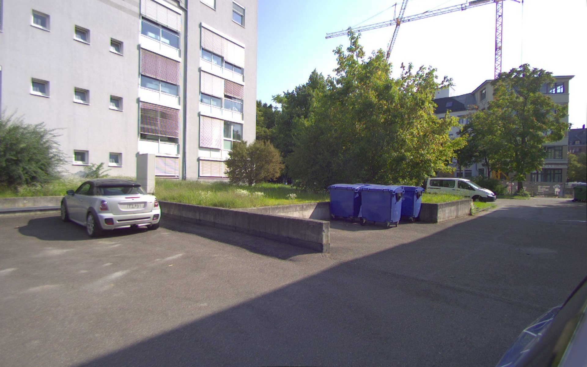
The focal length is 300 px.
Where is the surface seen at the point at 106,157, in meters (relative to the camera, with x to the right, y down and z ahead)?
(-10.03, -1.18, 16.66)

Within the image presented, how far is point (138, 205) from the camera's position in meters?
8.04

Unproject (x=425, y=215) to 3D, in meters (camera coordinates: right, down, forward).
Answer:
(5.17, 1.29, 11.59)

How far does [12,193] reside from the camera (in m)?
9.74

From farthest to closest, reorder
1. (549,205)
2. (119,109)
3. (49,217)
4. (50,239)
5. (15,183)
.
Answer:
(549,205)
(119,109)
(15,183)
(49,217)
(50,239)

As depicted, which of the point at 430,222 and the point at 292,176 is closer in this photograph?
the point at 430,222

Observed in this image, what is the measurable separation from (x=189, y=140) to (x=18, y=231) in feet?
45.1

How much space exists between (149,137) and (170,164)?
2919 millimetres

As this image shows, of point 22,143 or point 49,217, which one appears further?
point 22,143

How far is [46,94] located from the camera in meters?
14.6

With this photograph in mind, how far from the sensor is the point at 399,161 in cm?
1455

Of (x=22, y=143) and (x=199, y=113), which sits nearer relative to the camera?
(x=22, y=143)

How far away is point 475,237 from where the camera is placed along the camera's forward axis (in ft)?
28.1

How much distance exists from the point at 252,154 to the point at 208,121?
4.89 metres

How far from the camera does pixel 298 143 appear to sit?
16975 mm

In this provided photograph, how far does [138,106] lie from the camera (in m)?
18.1

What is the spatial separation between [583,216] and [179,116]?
22856 mm

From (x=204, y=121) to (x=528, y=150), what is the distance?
110ft

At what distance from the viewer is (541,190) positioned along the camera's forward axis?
4076cm

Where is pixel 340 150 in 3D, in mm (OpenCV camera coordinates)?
(2569, -1449, 15412)

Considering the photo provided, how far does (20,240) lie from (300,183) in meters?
12.3

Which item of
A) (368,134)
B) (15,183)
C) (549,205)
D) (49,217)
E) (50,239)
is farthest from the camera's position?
(549,205)

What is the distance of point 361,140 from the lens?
16.4m
